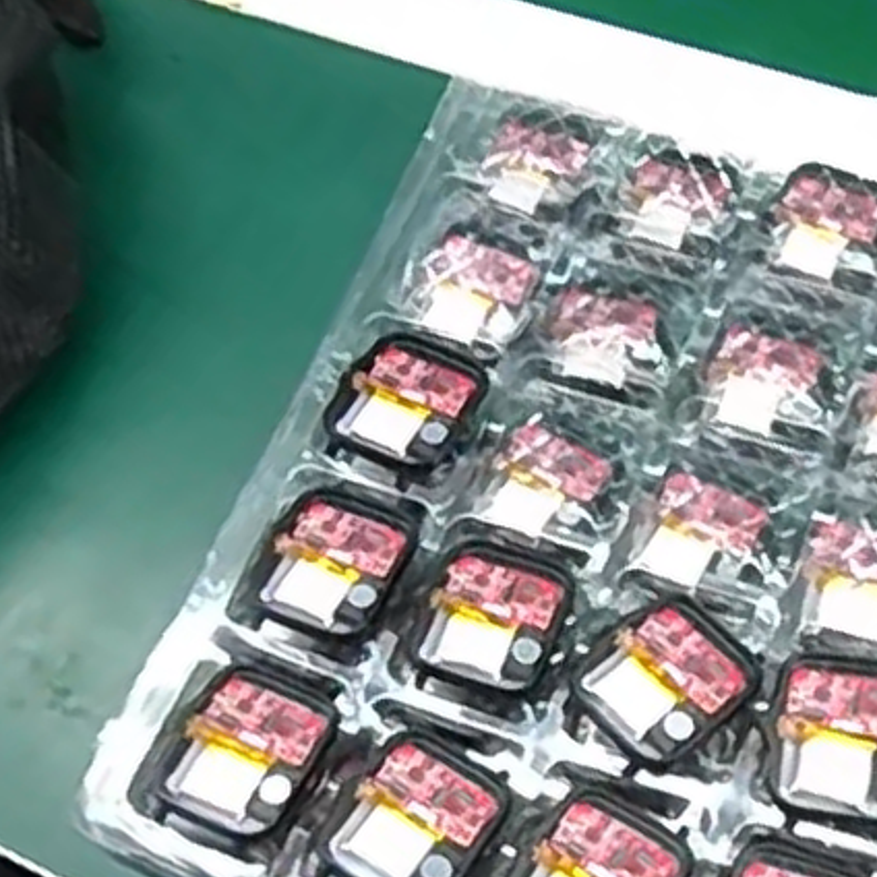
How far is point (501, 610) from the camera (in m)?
0.344
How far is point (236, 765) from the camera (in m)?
0.331
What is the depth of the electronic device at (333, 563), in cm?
35.5
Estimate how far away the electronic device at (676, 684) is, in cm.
33.4
